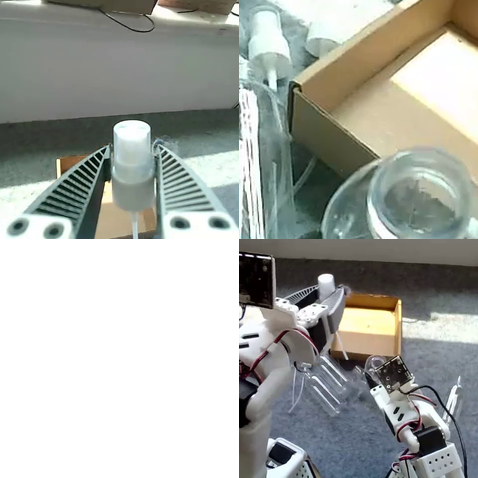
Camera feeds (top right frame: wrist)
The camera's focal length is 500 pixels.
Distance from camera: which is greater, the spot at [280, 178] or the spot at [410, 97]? My answer is the spot at [410, 97].
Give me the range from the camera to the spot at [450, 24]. The depth is 31.8 centimetres.
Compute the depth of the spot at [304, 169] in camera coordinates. About 24.7 centimetres.
